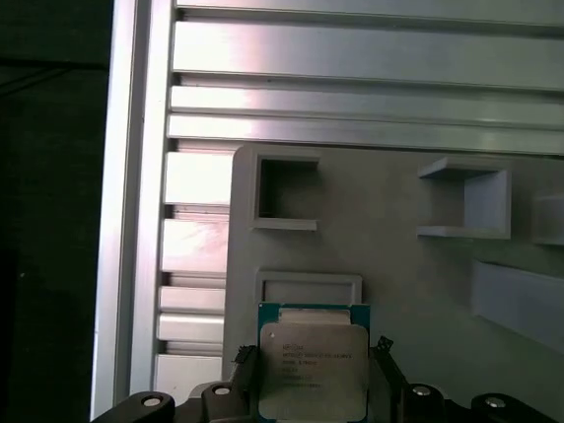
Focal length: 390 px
Prompt: please estimate depth for point <378, 190>
Measure in m. Just the number.
Response: 0.225

Prompt: From the viewpoint of this shot, is point <269, 294> under 0.3 meters away?
Response: Yep

Prompt: Could you estimate how far the cpu @ <313, 370> is from the camera (m)? Just the number.
Response: 0.152

Prompt: If you measured straight from point <72, 21> to the grey fixture @ <419, 282> with a ruler, what would you get (m)? Just the number.
Response: 1.257

Prompt: Determine whether point <39, 378> or point <185, 166> is closer to the camera.
Response: point <185, 166>

Prompt: Tell me the distance from the viewpoint to the grey fixture @ <419, 282>. Measure in m. Just the number.
Response: 0.223

Prompt: From the camera's point of view, which is nearer: point <35, 214> or point <193, 143>?
Response: point <193, 143>

